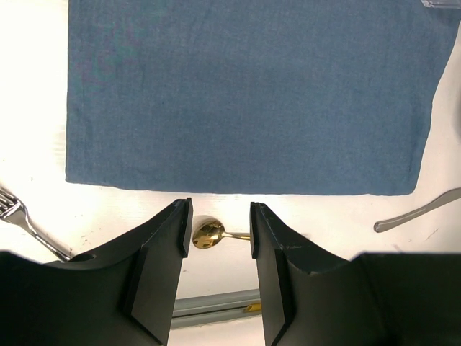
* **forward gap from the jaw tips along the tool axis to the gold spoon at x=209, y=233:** 86 millimeters.
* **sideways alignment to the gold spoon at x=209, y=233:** Left 21 millimeters.
